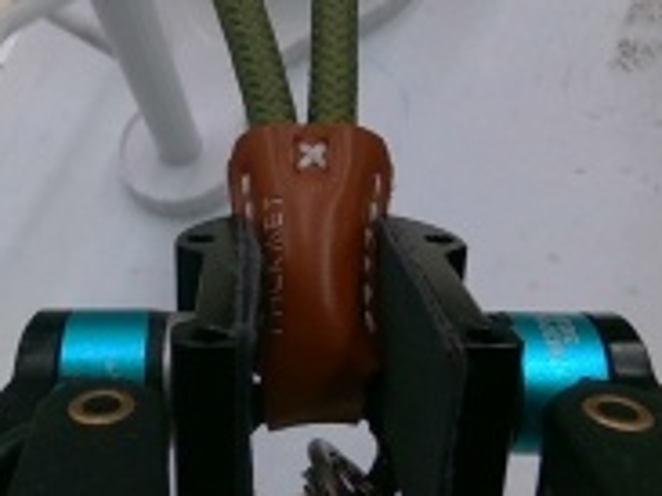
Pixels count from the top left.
<question>From where the camera stands, is the surface at [526, 483] or the surface at [537, 197] closer?</question>
<answer>the surface at [526, 483]</answer>
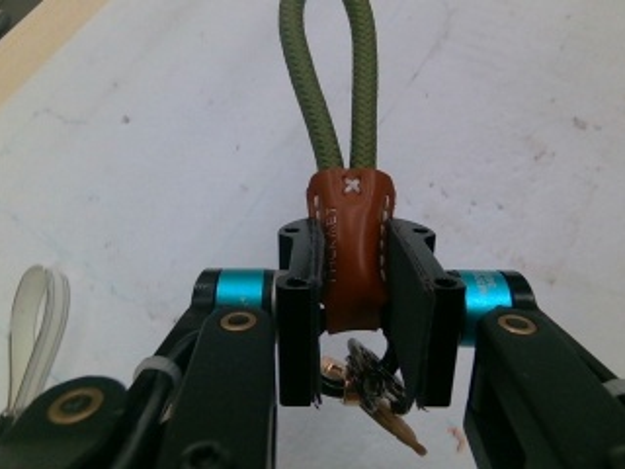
<question>From where the camera stands, is the surface at [440, 98] or the surface at [518, 225] closer?</question>
<answer>the surface at [518, 225]</answer>
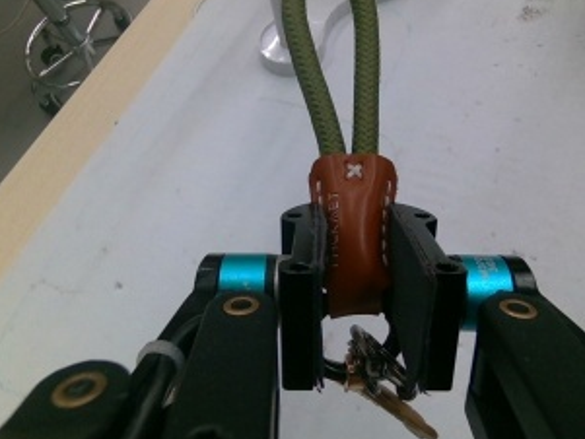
<question>From where the camera stands, is the surface at [488, 329] or the surface at [308, 199] closer?</question>
<answer>the surface at [488, 329]</answer>
